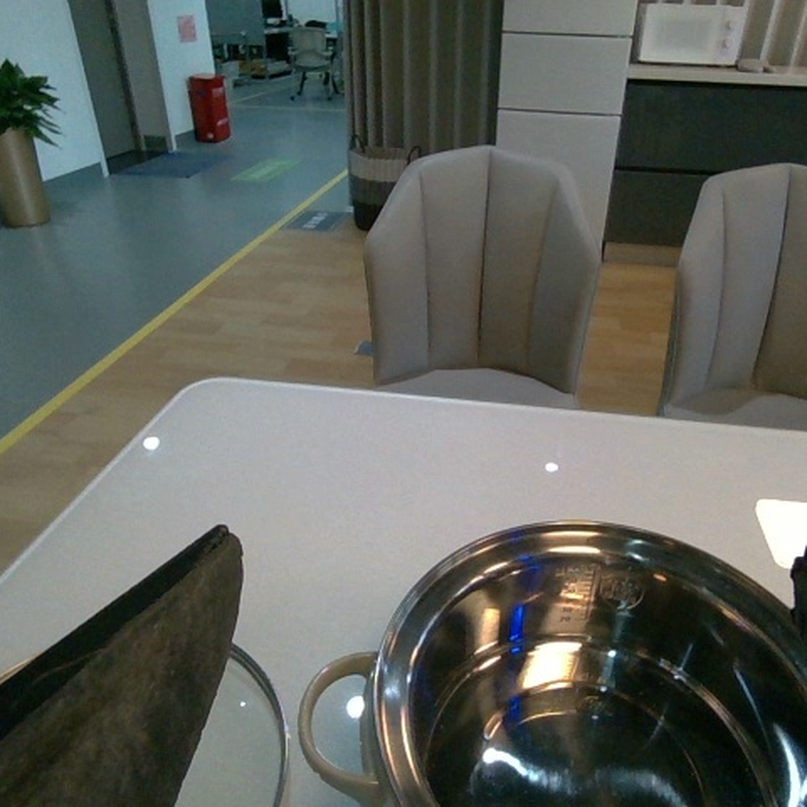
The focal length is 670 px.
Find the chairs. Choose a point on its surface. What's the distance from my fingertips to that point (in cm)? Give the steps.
Where the fingertips would meet: at (511, 552), depth ~ 10.2 cm
Chairs: at (483, 271), depth ~ 145.1 cm
Ahead = object depth - fingertip depth = 145.1 - 10.2 = 134.9 cm
Right of the fingertips ~ 5.8 cm
Down from the fingertips ~ -32.4 cm
Distance = sqrt(ahead**2 + right**2 + down**2) = sqrt(134.9**2 + 5.8**2 + (-32.4)**2) = 138.9 cm
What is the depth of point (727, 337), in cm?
139.2
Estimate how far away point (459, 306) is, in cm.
147.4
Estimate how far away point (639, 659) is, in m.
0.418
